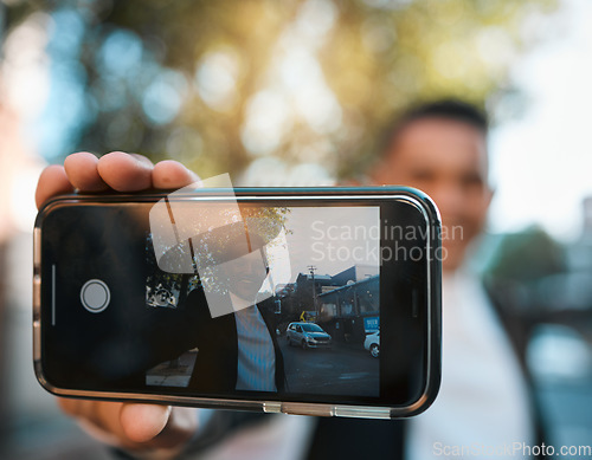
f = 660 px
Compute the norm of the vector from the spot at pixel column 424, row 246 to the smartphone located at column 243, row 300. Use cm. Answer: 6.6 cm
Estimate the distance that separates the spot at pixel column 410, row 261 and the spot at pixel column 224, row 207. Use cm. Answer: 6.8 cm
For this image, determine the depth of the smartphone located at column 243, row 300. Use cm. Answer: 23.3 cm
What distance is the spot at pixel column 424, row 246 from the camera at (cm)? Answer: 23.0 cm
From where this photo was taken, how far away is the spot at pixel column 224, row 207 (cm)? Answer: 23.6 cm
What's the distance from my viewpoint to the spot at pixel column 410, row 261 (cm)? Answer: 23.0 cm
